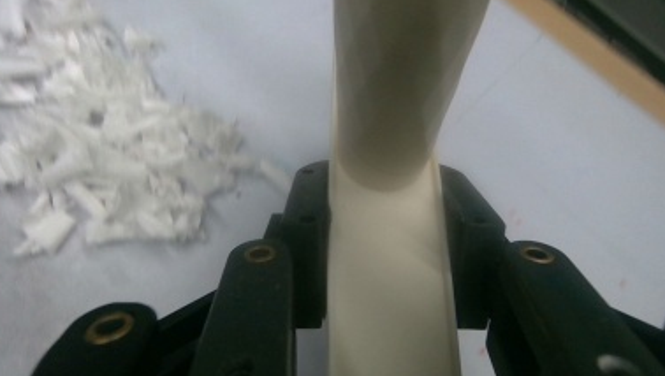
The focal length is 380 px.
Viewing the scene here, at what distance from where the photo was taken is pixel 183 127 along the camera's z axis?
194 mm

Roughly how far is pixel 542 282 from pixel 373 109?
4.5 centimetres

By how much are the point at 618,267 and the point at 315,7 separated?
25.4 cm

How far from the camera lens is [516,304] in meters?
0.064

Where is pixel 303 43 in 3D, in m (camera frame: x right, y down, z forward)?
(-0.018, -0.092, 0.242)

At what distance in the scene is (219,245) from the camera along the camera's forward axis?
0.564 feet

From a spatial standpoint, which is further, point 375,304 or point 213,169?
point 213,169

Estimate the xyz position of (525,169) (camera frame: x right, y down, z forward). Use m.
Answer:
(0.124, -0.012, 0.240)

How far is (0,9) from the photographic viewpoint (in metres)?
0.198

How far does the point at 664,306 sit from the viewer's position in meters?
0.218

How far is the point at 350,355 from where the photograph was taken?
0.073m

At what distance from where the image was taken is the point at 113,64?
0.200 m

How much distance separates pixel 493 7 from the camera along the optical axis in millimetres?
317

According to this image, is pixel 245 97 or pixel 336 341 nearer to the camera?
pixel 336 341

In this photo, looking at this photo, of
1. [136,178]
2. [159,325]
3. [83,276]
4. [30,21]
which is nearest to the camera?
[159,325]

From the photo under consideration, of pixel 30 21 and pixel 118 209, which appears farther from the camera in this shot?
pixel 30 21

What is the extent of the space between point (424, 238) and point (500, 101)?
0.217 metres

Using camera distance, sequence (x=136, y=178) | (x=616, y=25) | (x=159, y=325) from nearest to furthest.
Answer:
(x=159, y=325), (x=136, y=178), (x=616, y=25)

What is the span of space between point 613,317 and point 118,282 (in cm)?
16.2

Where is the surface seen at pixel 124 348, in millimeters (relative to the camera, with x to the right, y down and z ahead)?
(-30, 23, 55)

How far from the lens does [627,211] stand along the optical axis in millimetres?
246

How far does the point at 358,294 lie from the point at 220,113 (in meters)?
0.152

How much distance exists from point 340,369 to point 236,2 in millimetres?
238
